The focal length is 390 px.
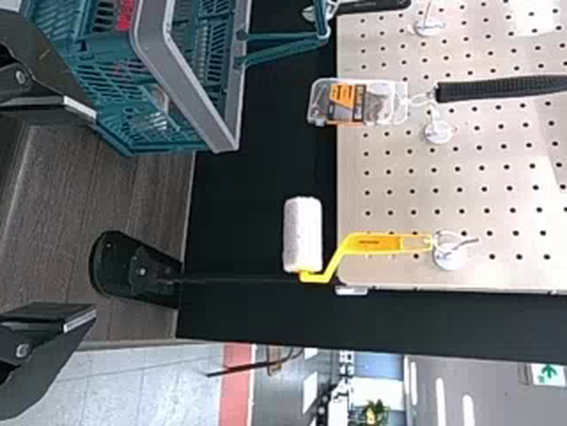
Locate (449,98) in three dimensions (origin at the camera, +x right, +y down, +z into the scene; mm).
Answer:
(191, -132, 454)

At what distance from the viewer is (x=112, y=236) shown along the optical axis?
0.461 metres

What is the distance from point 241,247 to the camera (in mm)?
629

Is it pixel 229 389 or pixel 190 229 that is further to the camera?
pixel 229 389

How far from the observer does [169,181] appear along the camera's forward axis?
610 millimetres

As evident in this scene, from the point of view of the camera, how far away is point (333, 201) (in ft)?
1.974

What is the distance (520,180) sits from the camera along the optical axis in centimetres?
49.8

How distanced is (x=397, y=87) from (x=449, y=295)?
283 millimetres

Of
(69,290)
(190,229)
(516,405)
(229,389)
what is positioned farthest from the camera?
(516,405)

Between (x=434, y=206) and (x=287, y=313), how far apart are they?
0.255 meters

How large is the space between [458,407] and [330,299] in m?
4.844

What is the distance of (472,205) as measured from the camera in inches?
19.68

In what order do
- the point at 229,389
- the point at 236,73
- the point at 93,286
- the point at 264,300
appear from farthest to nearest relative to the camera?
the point at 229,389 → the point at 264,300 → the point at 236,73 → the point at 93,286

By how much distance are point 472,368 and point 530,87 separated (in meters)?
4.962

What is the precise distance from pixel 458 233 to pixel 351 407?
4.748 metres

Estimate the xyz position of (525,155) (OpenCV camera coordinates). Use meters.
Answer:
(0.307, -0.074, 0.506)

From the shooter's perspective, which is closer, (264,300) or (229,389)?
(264,300)

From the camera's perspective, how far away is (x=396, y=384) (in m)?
4.592

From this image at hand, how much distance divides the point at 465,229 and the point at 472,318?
12.2 centimetres

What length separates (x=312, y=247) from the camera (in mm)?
424

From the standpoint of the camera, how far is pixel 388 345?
53.2cm

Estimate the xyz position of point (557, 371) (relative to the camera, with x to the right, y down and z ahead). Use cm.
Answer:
(299.1, 174.2, 438.0)
